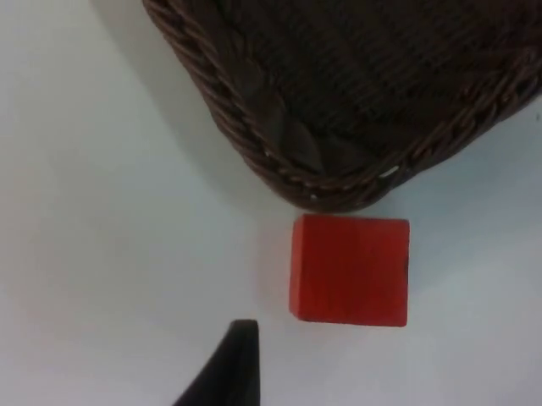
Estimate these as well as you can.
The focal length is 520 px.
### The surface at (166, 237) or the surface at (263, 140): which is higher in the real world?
The surface at (263, 140).

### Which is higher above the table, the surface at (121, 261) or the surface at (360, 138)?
The surface at (360, 138).

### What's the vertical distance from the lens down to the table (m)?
About 0.277 m.

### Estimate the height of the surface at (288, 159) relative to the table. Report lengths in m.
About 0.063 m.

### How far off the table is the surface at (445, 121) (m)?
About 0.062 m.

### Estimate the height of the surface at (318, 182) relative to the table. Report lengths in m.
About 0.064 m.

